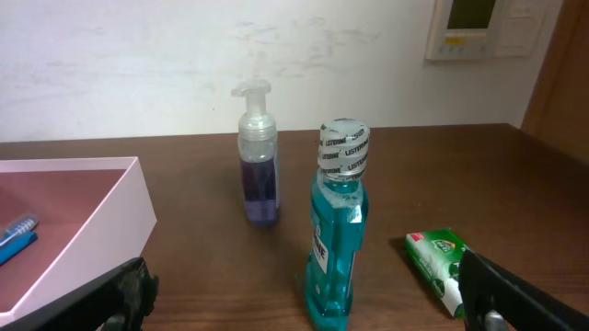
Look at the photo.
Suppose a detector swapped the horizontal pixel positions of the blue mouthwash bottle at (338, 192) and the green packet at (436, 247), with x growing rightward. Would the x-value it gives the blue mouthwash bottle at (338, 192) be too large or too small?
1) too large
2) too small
1) too large
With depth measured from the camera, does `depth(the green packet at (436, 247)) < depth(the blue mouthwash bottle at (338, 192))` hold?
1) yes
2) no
2) no
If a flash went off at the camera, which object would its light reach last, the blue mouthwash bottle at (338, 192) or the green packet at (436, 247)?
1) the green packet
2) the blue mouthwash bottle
1) the green packet
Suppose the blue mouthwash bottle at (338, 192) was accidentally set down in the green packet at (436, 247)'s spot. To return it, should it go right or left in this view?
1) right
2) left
2) left
